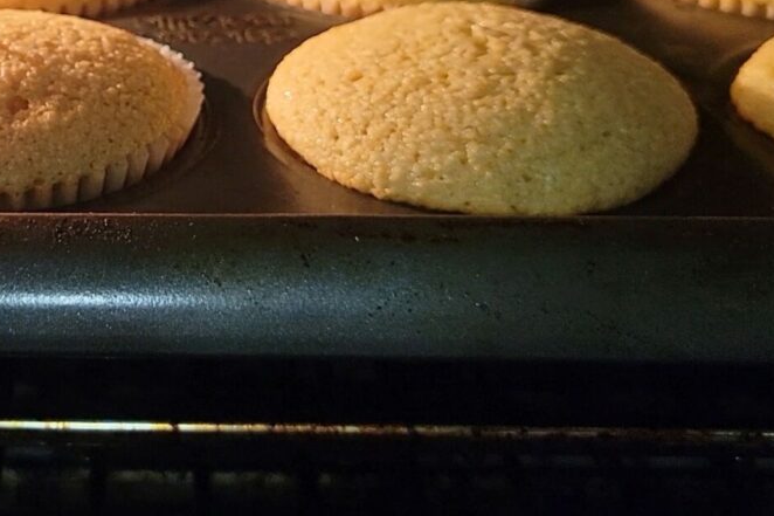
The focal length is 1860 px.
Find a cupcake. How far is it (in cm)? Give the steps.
Location: (482, 111)
Opposite edges: (267, 94), (693, 129)
Span in pixels = sqrt((693 - 267)^2 + (129 - 94)^2) = 427 px
True span ≈ 7.4 cm
Distance from the camera = focal length * true span / span in pixels = 1860 * 7.4 / 427 = 32.2 cm
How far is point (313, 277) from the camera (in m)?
0.26
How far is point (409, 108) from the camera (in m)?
0.32
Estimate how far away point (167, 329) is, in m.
0.26
